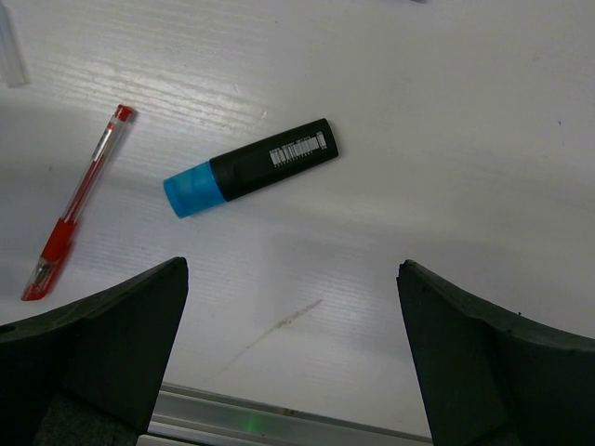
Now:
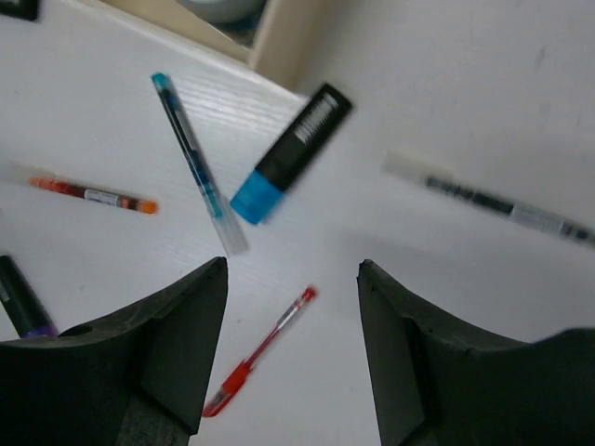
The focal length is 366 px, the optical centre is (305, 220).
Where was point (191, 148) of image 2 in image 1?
out of view
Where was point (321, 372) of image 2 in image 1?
[156, 212]
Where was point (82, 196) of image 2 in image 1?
out of view
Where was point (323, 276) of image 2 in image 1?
[137, 89]
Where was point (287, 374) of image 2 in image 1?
[119, 225]
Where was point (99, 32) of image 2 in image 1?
out of view
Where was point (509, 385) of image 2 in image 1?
on the gripper
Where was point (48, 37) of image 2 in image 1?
out of view
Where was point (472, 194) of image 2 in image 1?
out of view
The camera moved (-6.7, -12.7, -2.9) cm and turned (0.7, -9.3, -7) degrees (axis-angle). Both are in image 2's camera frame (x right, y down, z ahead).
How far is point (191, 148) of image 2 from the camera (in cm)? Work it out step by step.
In image 1: out of view, so can't triangulate
Depth: about 26.2 cm
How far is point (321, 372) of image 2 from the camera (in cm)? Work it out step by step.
In image 1: (156, 212)
Lens distortion: small
Corrected for the turn = (156, 212) rotated by (-0.7, 9.3, 7) degrees = (223, 203)
Parallax in y = 203 - 372 = -169 px
Pixels from centre = 203 - 220 = -17 px
Depth = (focal length * move down - pixels from centre * move ahead) / parallax = (366 * (-12.7) - (-17) * (-2.9)) / (-169) = (-4648.2 - 49.3) / (-169) = -4697.5 / (-169) = 27.8 cm
